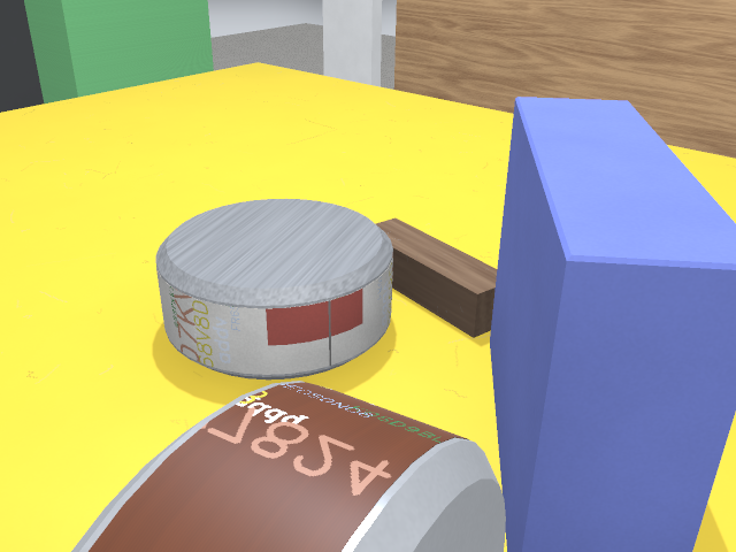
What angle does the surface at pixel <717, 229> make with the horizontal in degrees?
0 deg.
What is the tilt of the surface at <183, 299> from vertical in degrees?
0 deg.
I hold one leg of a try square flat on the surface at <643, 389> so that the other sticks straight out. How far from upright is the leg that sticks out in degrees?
90 deg.
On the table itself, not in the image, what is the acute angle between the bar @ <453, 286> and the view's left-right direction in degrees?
53 deg.
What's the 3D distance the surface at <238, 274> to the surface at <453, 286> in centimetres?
8 cm.
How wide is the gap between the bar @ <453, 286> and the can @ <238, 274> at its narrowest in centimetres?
1 cm.
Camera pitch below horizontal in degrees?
27 deg.
